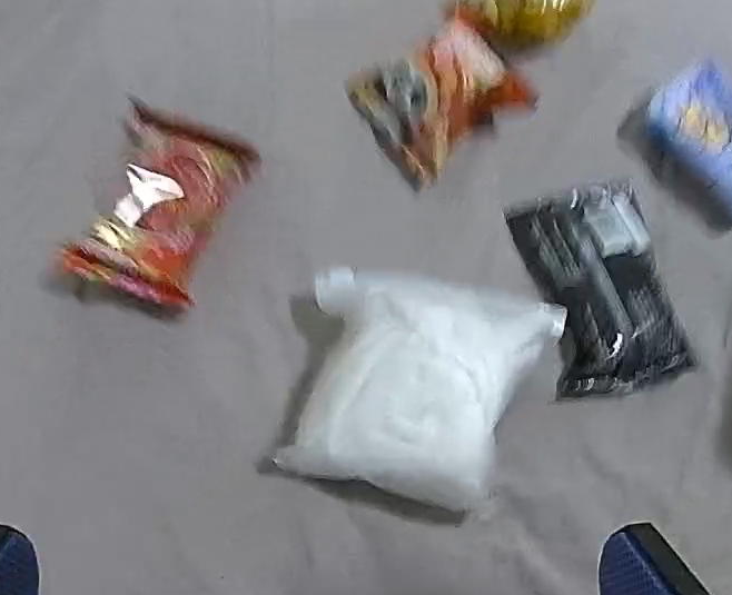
How far is point [603, 535] located from point [493, 141]? Report lengths in centimetres. Digits only.
22.3
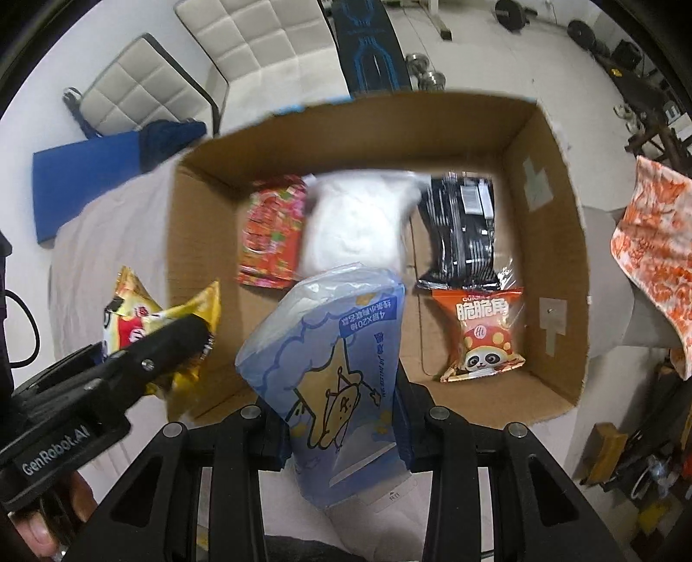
How far is point [196, 226] located from point [371, 361]? Report lengths in centimetres. Digits only.
22.4
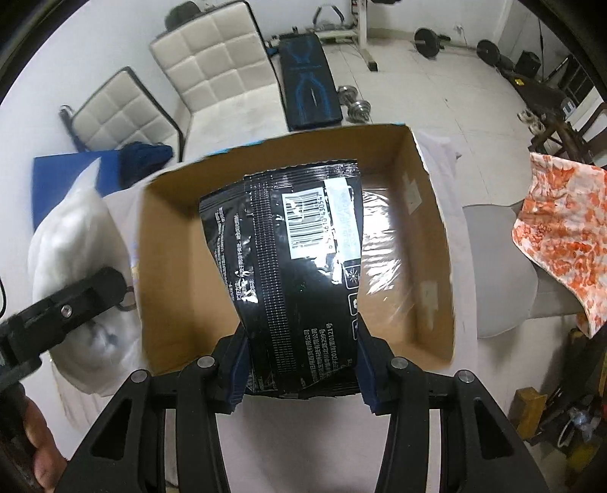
How far is point [354, 417] located from point [324, 297]? Report lengths in centimetres. Digits only.
26.7
